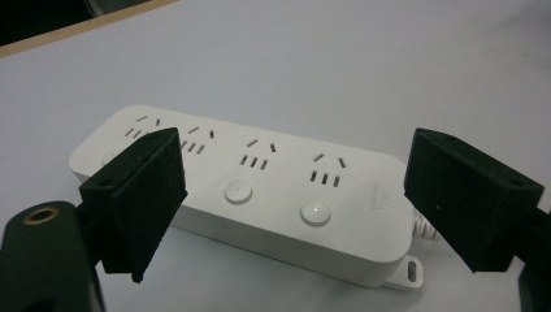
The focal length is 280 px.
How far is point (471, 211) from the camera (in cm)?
7.4
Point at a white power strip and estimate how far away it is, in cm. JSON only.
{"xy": [296, 198], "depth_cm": 15.1}
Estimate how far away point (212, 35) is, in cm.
35.6
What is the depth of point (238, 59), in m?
0.312
